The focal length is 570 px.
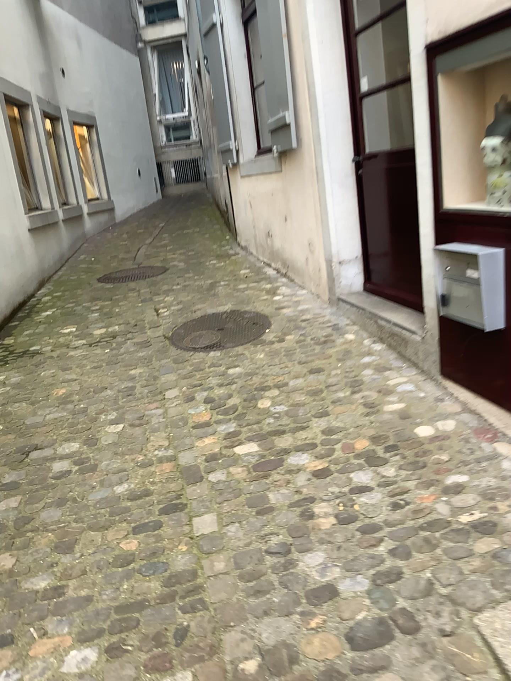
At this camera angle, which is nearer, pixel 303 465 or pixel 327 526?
pixel 327 526

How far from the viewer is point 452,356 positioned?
104 inches

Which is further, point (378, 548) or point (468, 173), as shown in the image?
point (468, 173)

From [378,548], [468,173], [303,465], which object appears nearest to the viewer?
[378,548]

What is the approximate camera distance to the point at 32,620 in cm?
178

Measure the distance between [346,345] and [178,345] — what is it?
1095 millimetres

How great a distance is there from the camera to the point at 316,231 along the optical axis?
13.2ft

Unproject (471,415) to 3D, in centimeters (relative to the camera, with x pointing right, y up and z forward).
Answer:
(95, -36, 249)

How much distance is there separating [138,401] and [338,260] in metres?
1.72

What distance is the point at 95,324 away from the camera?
14.2 feet

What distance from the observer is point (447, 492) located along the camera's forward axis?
6.74 ft

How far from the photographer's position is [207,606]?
1.74 meters

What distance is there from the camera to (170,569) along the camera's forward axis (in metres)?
1.90

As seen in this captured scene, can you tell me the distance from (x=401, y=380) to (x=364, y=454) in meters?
0.65

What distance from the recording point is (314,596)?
5.64 feet

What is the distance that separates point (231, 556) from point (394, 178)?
7.75ft

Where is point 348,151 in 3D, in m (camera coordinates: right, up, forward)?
(0.62, 1.19, 3.71)

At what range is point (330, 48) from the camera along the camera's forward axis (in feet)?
11.6

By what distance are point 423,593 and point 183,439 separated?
1307 mm

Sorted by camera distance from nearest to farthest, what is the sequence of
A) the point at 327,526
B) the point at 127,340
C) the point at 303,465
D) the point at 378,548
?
the point at 378,548 < the point at 327,526 < the point at 303,465 < the point at 127,340

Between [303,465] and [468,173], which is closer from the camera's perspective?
[303,465]

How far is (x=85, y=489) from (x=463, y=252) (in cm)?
185

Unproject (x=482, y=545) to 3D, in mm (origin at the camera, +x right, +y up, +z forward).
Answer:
(721, -673, 1799)
